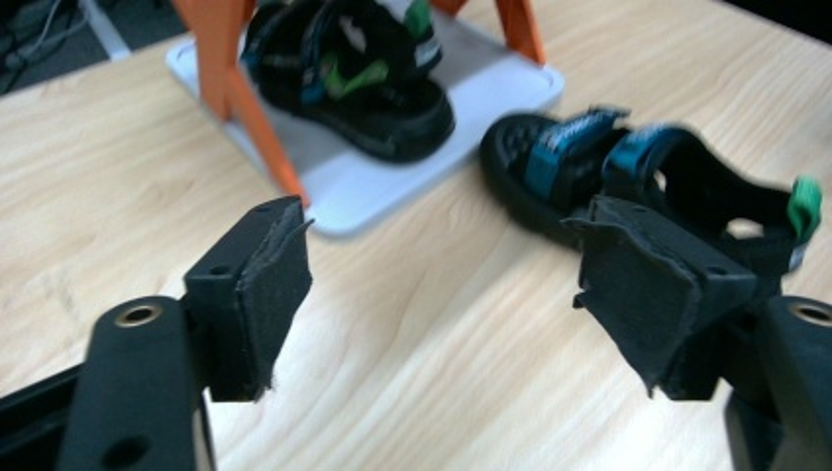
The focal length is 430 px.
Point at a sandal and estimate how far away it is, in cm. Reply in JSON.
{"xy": [338, 61], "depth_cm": 28.0}
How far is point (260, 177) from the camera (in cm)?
29.8
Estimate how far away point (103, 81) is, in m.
0.36
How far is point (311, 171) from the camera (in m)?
0.29
